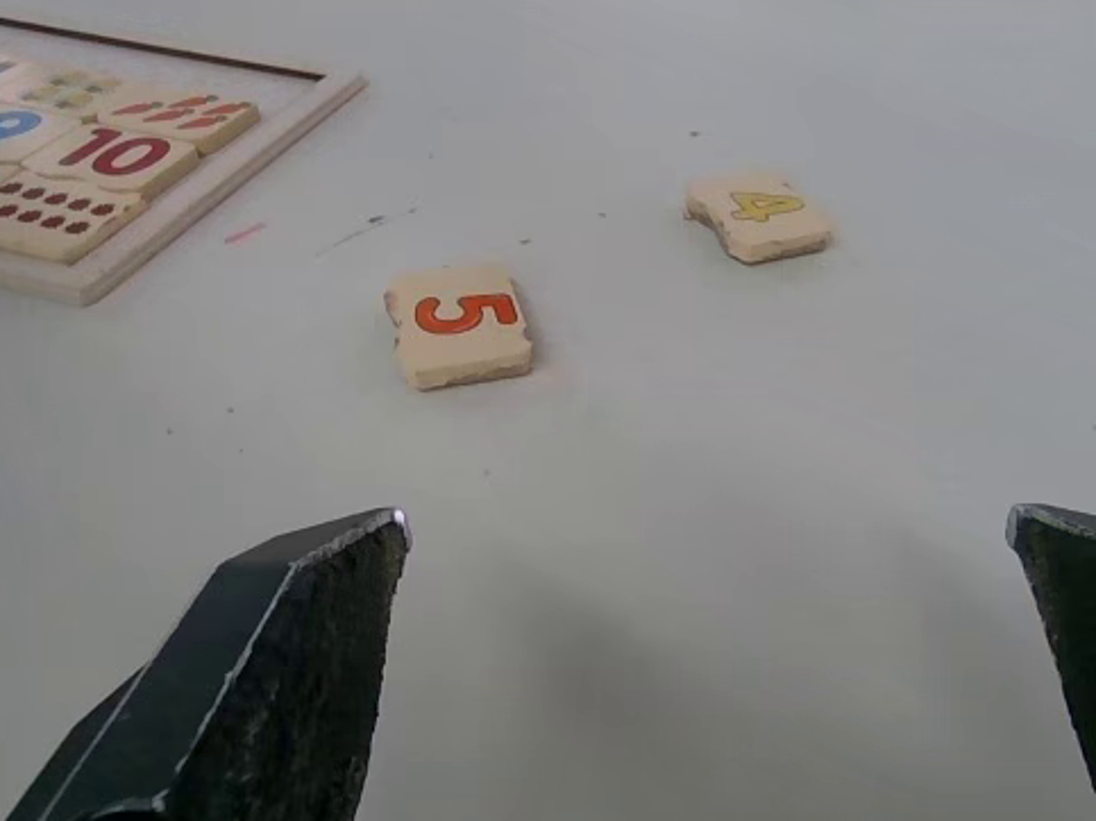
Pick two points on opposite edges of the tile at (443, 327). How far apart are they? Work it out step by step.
Physical span: about 2.6 cm
Edges: (397, 334), (523, 316)
Span in the image = sqrt((523 - 397)^2 + (334 - 316)^2) = 127 px
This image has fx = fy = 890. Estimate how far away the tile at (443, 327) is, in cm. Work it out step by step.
Depth = focal length * physical span / span in the image = 890 * 2.6 / 127 = 18.2 cm
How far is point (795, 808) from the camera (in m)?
0.117
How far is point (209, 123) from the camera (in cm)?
24.2
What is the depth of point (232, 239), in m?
0.214
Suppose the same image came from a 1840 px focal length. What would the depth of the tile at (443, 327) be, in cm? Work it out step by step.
Depth = focal length * physical span / span in the image = 1840 * 2.6 / 127 = 37.7 cm
